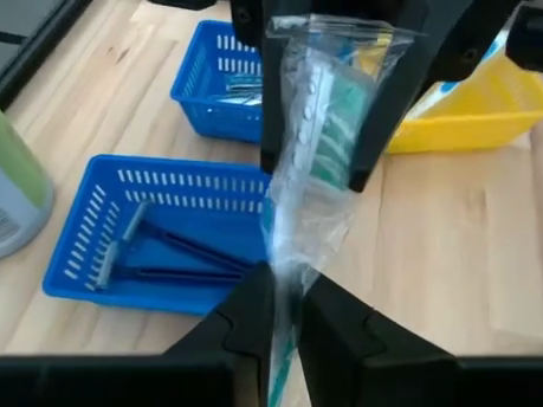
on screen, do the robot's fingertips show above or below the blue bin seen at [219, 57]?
Below.

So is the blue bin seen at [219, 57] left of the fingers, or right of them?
Left.

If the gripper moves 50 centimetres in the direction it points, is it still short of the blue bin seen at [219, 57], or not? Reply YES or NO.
NO.

